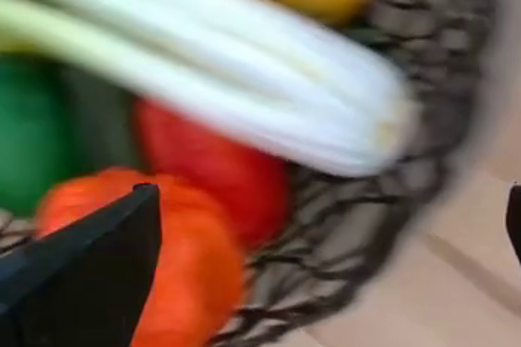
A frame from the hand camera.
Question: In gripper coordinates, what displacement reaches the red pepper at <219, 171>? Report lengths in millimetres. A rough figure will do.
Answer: 45 mm left; 40 mm down; 97 mm forward.

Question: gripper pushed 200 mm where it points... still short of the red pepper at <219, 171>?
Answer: Nope.

